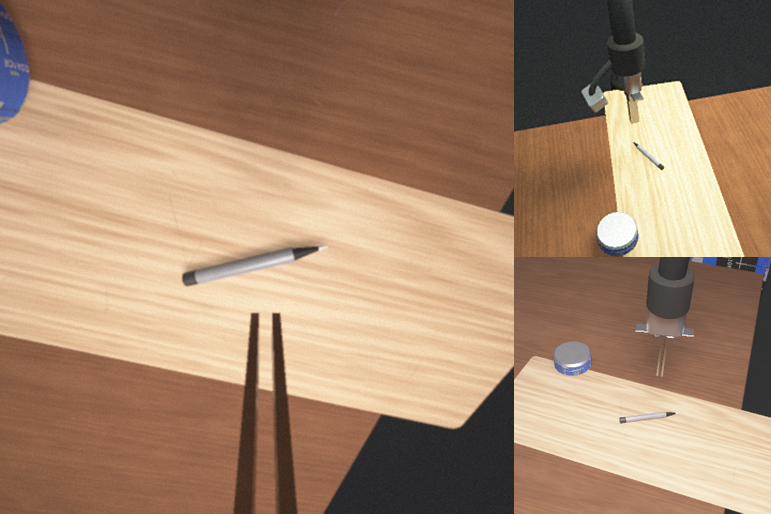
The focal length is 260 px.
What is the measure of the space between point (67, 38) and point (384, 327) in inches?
12.64

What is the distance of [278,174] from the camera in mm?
193

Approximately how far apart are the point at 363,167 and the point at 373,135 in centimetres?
2.2

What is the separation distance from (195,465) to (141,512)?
15.5cm

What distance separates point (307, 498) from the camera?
366 millimetres

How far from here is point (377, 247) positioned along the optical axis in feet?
0.692

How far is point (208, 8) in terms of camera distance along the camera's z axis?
0.158 meters

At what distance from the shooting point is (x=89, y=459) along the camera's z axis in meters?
0.353

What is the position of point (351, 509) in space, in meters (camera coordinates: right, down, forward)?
(0.687, 1.836, 1.884)

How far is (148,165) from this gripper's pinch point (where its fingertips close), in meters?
0.155

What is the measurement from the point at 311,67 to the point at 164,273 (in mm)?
190

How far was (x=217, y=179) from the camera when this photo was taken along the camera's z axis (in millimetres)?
197

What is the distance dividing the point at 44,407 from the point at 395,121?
0.454 meters

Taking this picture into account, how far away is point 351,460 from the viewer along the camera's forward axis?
0.327 m

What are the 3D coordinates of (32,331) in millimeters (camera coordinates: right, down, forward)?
(-220, 73, 268)

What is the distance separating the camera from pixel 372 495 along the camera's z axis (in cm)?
179.3

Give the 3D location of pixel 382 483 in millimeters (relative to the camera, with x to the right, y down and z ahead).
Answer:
(850, 1517, 1732)

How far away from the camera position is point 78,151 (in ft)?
0.642

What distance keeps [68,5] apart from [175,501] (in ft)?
1.809
